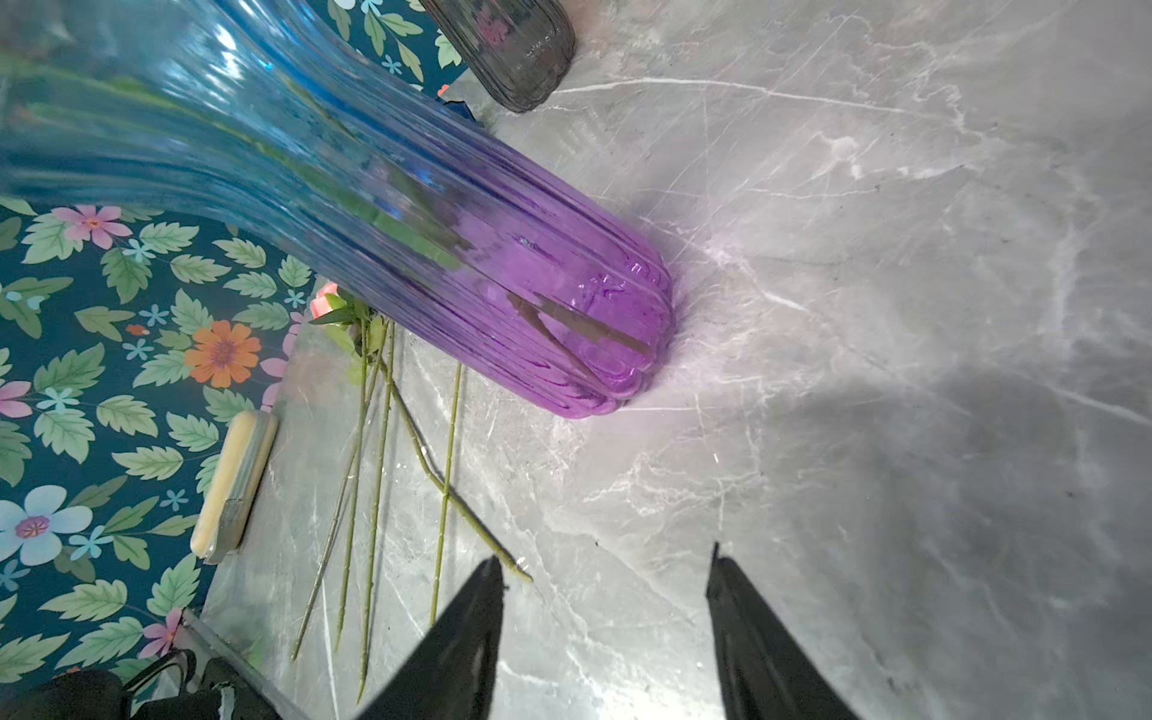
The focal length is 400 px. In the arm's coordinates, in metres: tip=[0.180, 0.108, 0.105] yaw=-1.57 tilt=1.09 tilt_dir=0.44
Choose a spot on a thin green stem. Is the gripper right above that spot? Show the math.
Thin green stem: pixel (446, 506)
Going straight down, the gripper lands at: (750, 571)
Error right in the picture: about -0.217 m
Error up in the picture: about 0.038 m
Picture right, in the arm's axes = (cos(yaw), sin(yaw)) = (cos(-1.57), sin(-1.57)) = (0.001, -1.000)
Picture up, in the arm's axes = (-sin(yaw), cos(yaw)) = (1.000, 0.001)
Move = error right * picture right + error up * picture up = -0.217 * (0.001, -1.000) + 0.038 * (1.000, 0.001) = (0.038, 0.217) m
Goal = tip + move = (0.180, 0.108) + (0.038, 0.217) = (0.218, 0.325) m
Length of the move = sqrt(0.038^2 + 0.217^2) = 0.220 m
Lined up (within 0.02 m)? 0.220 >= 0.02, so no
